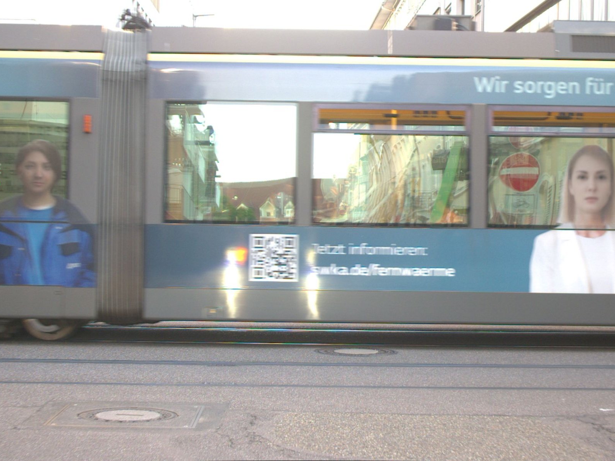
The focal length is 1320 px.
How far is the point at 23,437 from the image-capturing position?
8.49 m

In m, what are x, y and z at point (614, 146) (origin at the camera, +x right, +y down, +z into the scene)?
(3.14, -0.86, 13.49)

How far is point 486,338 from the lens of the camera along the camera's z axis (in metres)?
15.5

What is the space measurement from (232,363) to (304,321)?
41.5 inches

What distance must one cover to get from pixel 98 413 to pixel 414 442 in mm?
2378

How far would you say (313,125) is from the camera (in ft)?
52.0

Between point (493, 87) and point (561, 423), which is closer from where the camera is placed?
point (561, 423)

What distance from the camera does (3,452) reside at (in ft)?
26.1

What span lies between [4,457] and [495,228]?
27.8ft

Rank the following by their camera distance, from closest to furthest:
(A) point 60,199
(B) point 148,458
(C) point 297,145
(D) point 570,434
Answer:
(B) point 148,458 → (D) point 570,434 → (A) point 60,199 → (C) point 297,145

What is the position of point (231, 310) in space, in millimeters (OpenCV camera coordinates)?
(-771, 812, 13444)

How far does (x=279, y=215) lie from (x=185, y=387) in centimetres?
287

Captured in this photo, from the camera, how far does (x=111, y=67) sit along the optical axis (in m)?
13.5

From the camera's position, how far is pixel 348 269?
1345 cm

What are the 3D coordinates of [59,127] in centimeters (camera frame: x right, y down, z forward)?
(-253, -105, 1344)

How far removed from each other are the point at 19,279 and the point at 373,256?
11.9 feet

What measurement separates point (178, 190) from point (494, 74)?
3.44 meters

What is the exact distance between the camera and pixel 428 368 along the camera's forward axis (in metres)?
12.6

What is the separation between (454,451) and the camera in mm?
8384

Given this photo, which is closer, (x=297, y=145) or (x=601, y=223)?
(x=601, y=223)

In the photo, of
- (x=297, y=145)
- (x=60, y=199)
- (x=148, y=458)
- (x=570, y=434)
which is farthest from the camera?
(x=297, y=145)

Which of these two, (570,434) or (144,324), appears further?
(144,324)

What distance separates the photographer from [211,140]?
15841 millimetres
